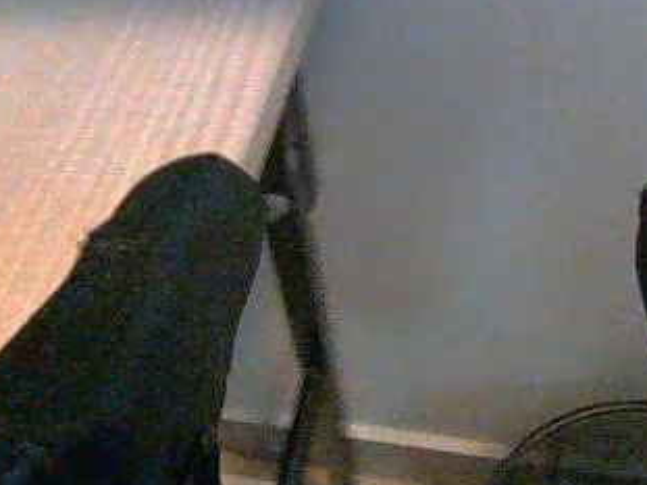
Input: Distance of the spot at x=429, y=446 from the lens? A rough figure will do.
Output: The depth of the spot at x=429, y=446 is 80 centimetres.
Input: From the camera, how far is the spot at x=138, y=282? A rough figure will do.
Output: The distance between the lens and the spot at x=138, y=282 is 7 centimetres.
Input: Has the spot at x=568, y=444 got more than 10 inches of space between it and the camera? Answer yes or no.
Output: Yes
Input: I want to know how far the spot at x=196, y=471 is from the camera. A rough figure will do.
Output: Seen from the camera, the spot at x=196, y=471 lies at a depth of 8 centimetres.
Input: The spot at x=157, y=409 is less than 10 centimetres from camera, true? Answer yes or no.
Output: Yes
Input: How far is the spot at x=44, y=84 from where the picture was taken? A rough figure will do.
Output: The spot at x=44, y=84 lies at roughly 21 centimetres from the camera.
